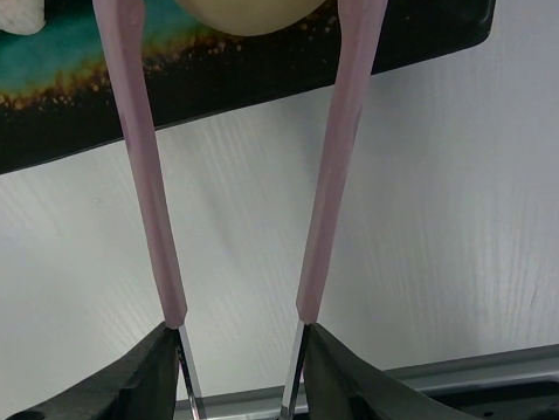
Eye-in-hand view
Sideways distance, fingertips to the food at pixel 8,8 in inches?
2.7 in left
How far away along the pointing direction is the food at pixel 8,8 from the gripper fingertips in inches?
2.6 in
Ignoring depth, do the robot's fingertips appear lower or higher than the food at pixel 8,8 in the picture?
lower
